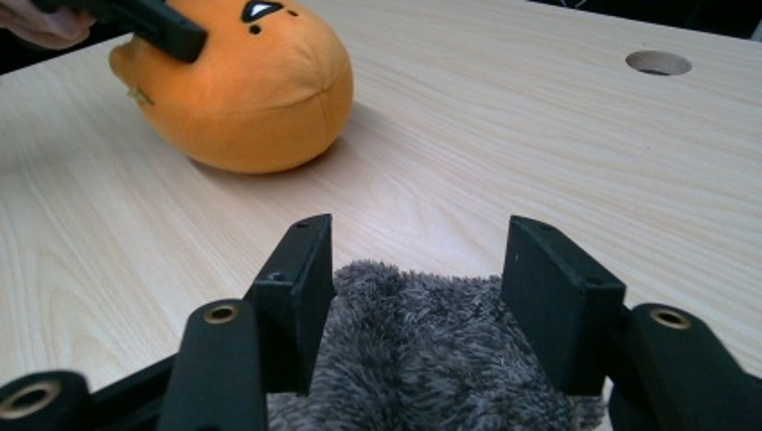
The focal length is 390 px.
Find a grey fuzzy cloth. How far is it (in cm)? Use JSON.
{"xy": [426, 365], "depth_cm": 12.9}
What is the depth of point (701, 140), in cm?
25.6
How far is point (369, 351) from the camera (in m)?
0.12
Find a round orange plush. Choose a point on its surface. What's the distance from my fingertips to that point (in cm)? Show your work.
Where the fingertips would meet: pixel (411, 238), depth ≈ 11.2 cm
Round orange plush: pixel (250, 106), depth ≈ 21.7 cm
Ahead = object depth − fingertip depth = 21.7 − 11.2 = 10.5 cm
Right of the fingertips ≈ -8.1 cm
Down from the fingertips ≈ -6.7 cm
Distance = √(ahead² + right² + down²) = √(10.5² + (-8.1)² + (-6.7)²) = 14.9 cm
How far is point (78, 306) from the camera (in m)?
0.21
